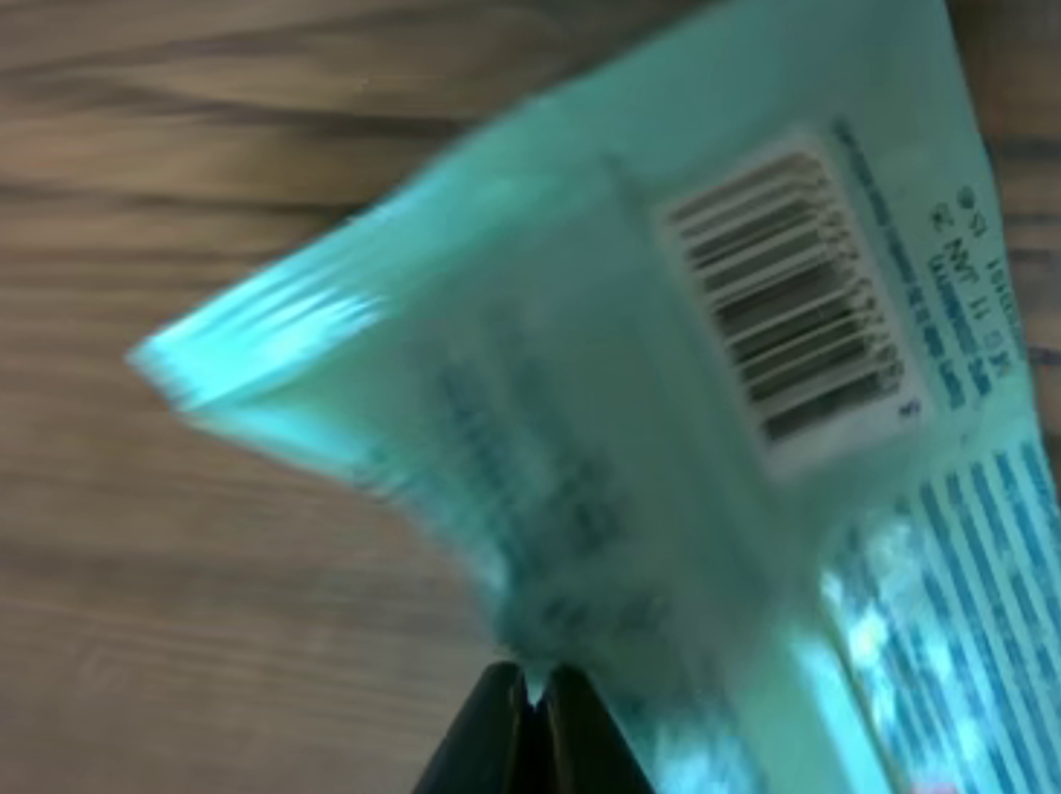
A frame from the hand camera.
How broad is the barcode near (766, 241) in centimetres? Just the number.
1.6
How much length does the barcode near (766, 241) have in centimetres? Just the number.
2.7
